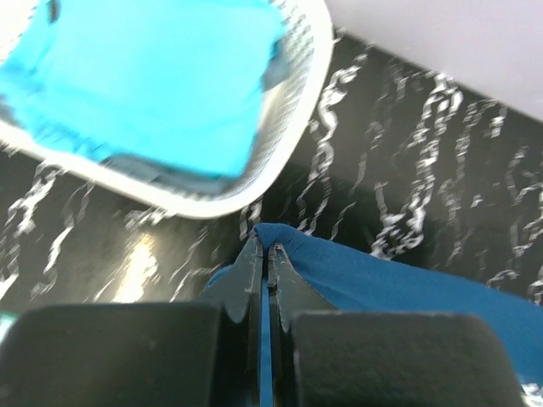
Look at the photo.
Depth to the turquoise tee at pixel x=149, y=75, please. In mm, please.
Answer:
Close to 308 mm.
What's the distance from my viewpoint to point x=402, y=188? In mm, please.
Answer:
Its depth is about 412 mm.
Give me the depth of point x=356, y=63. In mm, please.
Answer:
Somewhere near 406 mm.
